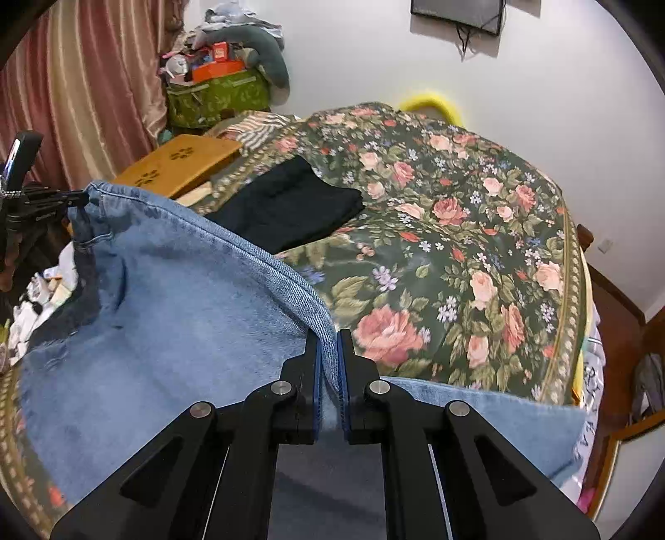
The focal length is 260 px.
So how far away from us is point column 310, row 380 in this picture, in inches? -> 3.2 in.
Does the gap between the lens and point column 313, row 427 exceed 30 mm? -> Yep.
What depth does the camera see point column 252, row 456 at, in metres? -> 0.047 m.
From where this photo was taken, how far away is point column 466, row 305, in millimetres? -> 243 mm.
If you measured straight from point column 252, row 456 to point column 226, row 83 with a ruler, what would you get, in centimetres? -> 153.1 cm.
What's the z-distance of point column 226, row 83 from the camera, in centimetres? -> 101.2 cm.
